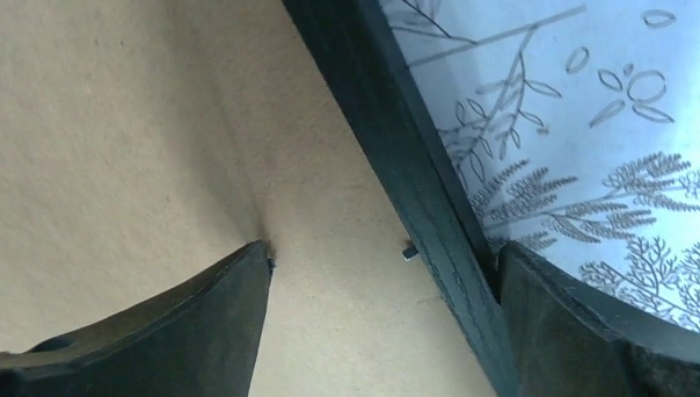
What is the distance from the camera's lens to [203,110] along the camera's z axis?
5.47 inches

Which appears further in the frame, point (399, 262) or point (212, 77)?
point (399, 262)

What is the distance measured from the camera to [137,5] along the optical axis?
0.411 ft

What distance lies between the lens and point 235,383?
12.0cm

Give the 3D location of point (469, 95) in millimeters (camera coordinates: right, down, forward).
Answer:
(30, -26, 123)

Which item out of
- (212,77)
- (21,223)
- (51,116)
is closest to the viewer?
(212,77)

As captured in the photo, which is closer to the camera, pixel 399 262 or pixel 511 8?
pixel 511 8

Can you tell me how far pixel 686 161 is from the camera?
12.0 centimetres

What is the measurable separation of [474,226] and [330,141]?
4.8 cm

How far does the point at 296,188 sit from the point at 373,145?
0.030m

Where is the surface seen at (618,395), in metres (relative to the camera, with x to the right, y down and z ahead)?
(0.039, 0.028, 0.069)

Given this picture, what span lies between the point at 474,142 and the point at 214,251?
9.3cm

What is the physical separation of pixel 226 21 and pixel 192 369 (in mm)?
79

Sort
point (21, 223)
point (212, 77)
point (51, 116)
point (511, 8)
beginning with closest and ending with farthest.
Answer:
1. point (511, 8)
2. point (212, 77)
3. point (51, 116)
4. point (21, 223)

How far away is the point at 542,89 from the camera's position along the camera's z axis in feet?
0.385

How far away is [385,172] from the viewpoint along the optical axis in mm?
133

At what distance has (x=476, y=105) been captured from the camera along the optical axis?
124 mm

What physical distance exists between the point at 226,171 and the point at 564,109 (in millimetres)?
95

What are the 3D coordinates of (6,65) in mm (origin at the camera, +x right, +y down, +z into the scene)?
(-96, -37, 145)

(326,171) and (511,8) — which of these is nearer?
(511,8)

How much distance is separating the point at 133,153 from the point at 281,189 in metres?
0.046

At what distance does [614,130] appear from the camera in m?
0.119

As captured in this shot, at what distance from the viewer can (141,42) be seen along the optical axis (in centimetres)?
13.1
